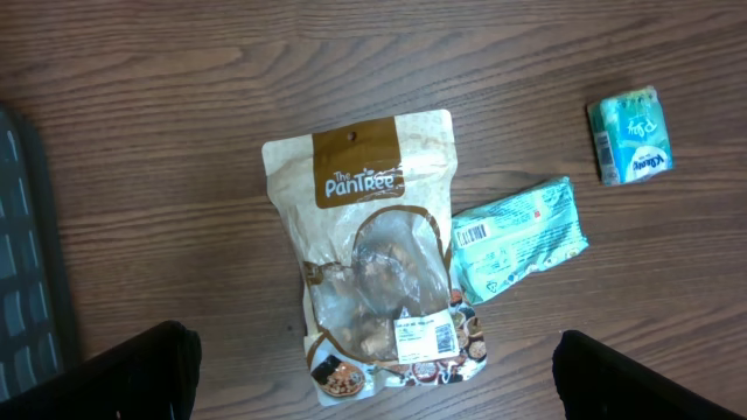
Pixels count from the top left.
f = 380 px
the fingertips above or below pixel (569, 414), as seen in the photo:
Above
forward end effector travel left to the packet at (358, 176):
201mm
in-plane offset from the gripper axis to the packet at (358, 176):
Left 12mm and down 32mm
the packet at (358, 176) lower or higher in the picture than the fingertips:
Higher
